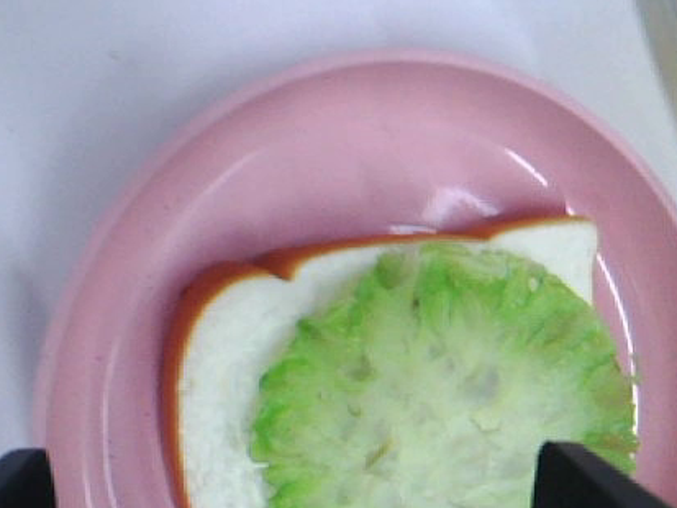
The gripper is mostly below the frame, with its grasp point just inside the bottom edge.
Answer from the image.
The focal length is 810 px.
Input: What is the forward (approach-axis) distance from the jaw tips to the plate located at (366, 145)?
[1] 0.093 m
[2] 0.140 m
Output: 2
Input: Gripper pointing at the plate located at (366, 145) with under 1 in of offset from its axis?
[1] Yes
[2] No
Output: 2
